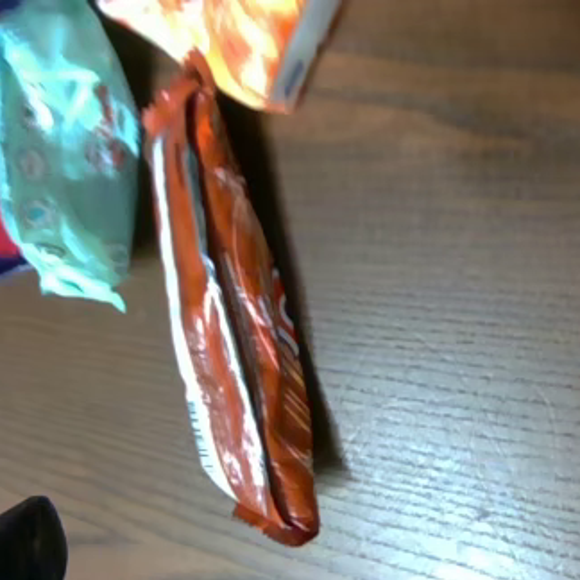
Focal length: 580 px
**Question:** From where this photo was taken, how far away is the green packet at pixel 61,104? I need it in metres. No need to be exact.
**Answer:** 0.20 m

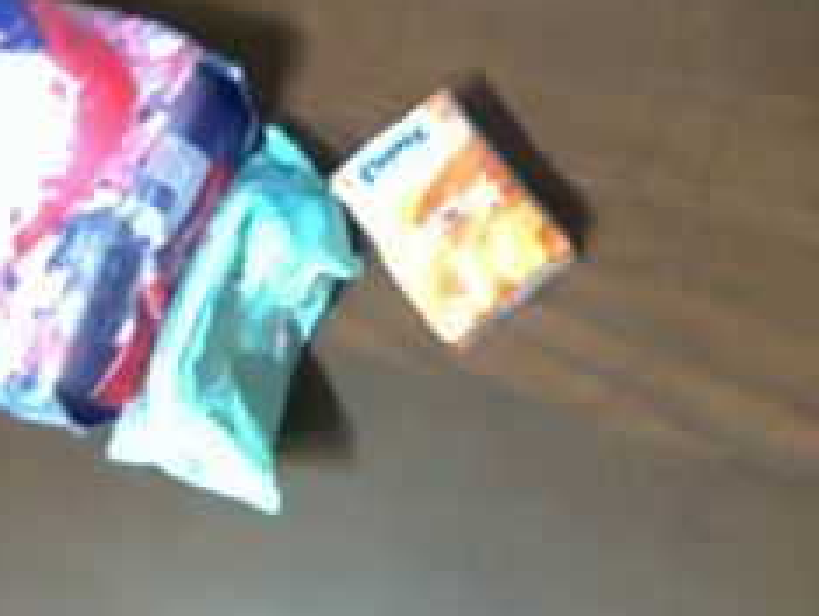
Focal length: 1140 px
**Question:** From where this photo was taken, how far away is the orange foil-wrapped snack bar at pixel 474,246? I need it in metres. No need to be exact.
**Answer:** 0.37 m

